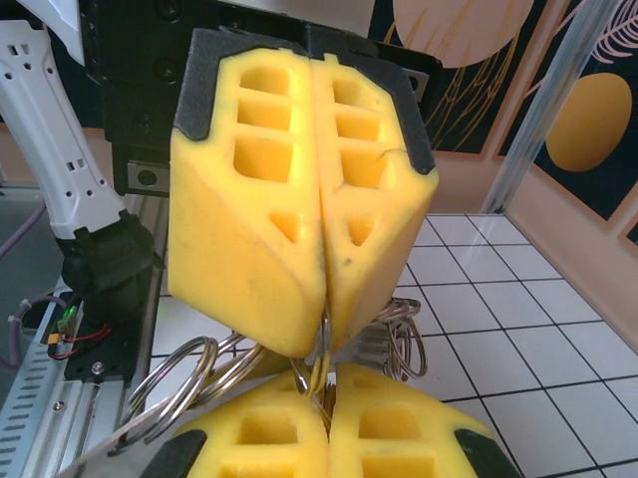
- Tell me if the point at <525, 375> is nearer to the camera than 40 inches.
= Yes
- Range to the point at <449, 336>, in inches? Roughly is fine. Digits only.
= 22
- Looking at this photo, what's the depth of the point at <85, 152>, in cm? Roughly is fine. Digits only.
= 39
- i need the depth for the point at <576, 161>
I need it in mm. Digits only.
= 743
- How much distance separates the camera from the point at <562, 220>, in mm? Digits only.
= 776
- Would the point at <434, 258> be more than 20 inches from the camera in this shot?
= Yes
